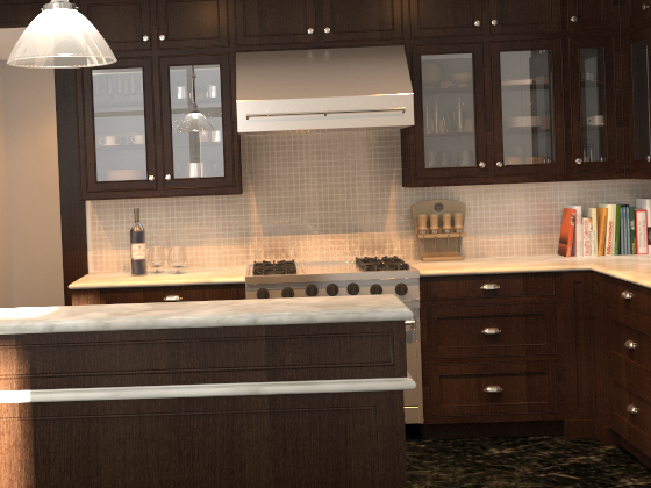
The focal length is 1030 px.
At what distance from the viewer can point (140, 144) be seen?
5.65m

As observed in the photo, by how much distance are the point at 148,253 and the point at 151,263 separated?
0.06 meters

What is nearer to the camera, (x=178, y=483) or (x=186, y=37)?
(x=178, y=483)

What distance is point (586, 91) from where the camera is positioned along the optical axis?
577 centimetres

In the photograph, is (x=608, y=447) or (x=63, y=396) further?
(x=608, y=447)

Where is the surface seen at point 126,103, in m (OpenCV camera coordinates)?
(-1.11, -0.78, 5.63)

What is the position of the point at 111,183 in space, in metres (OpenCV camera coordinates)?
(-1.20, -0.34, 5.65)

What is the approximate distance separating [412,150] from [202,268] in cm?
138

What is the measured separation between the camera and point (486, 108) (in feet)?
18.8

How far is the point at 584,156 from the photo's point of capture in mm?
5793

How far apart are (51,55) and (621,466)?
3.51 metres

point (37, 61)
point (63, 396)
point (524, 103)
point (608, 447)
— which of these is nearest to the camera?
point (63, 396)

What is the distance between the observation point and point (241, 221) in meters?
6.01

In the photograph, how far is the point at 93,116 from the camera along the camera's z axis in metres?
5.62

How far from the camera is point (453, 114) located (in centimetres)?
574

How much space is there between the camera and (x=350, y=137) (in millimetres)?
6005

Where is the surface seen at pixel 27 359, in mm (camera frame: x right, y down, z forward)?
(-798, 310, 2708)

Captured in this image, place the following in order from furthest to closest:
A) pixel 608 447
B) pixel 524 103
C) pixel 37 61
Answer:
pixel 524 103, pixel 608 447, pixel 37 61

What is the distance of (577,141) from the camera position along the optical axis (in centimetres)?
578

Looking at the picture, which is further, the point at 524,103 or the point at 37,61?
the point at 524,103

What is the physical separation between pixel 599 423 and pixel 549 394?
0.92 ft

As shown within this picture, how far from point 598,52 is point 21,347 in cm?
405

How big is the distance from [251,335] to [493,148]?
3320mm
